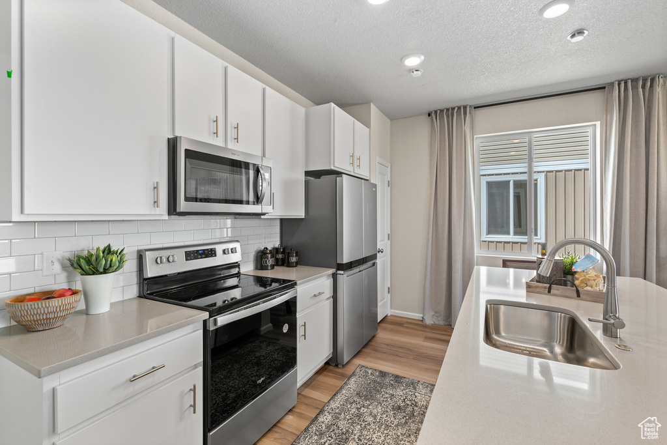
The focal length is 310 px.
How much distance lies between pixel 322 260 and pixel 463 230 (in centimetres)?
194

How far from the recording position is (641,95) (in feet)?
9.64

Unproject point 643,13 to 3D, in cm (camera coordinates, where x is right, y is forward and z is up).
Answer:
(201, 200, 136)

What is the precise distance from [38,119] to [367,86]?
8.60 feet

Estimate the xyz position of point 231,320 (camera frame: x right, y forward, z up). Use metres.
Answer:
(-0.53, 1.60, -0.51)

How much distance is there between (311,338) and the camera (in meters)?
2.37

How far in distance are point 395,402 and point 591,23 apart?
2.97 meters

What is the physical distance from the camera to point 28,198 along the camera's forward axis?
3.74ft

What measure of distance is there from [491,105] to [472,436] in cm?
392

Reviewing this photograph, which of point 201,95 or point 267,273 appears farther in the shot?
point 267,273

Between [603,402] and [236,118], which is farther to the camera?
[236,118]

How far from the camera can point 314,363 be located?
2424 mm

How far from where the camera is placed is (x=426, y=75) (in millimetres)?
2896

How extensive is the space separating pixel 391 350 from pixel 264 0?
3.07m

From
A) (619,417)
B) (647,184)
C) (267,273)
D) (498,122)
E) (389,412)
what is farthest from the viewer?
(498,122)

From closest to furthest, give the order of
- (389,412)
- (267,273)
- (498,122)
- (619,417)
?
1. (619,417)
2. (389,412)
3. (267,273)
4. (498,122)

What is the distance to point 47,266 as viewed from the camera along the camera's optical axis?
142 cm

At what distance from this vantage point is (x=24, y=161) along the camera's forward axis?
1.13 metres

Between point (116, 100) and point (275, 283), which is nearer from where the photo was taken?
point (116, 100)

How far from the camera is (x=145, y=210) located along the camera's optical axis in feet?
5.03

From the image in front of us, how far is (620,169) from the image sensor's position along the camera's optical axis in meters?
3.05

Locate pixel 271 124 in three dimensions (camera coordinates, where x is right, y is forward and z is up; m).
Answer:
(-0.48, 2.36, 0.75)

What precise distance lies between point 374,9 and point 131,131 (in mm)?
1604
